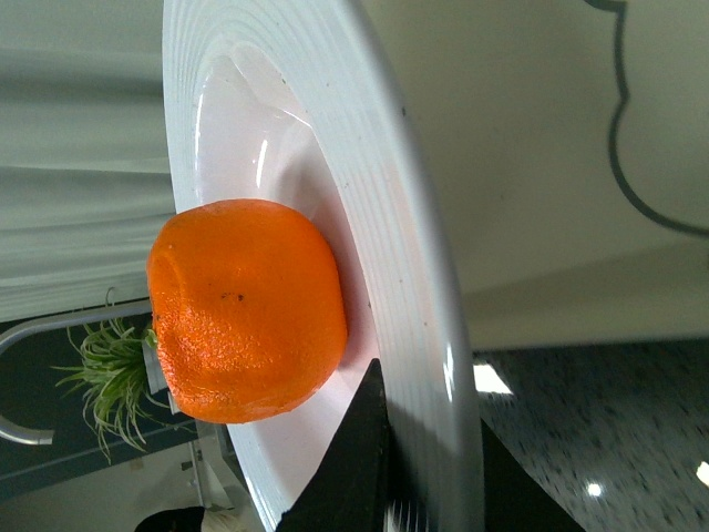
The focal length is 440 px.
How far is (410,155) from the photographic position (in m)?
0.061

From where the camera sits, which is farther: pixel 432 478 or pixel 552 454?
pixel 552 454

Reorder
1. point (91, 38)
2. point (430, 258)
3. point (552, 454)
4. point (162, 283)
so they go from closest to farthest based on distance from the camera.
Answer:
point (430, 258) → point (162, 283) → point (552, 454) → point (91, 38)

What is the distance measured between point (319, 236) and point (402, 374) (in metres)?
0.087

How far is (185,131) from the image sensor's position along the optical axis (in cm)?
18.7

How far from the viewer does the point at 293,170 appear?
6.51 inches

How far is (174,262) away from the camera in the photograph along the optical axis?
126mm

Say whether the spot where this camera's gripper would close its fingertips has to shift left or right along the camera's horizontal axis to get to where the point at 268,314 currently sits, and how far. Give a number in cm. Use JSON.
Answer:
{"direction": "left", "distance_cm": 3.3}

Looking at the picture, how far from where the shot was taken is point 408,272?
0.065m

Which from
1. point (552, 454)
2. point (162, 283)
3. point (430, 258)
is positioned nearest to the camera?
point (430, 258)

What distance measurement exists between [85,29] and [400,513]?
366 millimetres

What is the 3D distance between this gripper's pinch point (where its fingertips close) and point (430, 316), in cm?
4.2

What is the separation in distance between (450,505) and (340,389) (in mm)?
105

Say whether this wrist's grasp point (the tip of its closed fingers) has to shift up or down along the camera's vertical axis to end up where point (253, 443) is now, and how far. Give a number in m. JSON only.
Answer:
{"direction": "down", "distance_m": 0.054}

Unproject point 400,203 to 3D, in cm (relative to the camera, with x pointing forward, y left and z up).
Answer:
(6.3, -0.6, 1.0)

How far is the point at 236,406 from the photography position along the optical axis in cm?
12.9

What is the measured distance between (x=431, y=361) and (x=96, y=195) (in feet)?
2.162

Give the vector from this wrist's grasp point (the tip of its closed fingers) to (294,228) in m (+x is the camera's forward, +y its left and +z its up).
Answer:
(0.044, 0.028, 0.036)

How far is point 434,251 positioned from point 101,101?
441 millimetres

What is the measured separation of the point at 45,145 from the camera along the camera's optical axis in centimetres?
42.9

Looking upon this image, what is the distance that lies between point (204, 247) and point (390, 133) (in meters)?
0.084

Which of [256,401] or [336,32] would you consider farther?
[256,401]

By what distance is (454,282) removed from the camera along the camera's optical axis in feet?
0.199

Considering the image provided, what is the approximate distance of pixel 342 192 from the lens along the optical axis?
79 millimetres

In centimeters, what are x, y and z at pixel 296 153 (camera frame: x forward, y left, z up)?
(16.0, 2.1, 4.3)

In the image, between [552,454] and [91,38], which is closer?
[552,454]

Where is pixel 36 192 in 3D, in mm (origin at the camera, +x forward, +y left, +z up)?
(551, 402, 100)
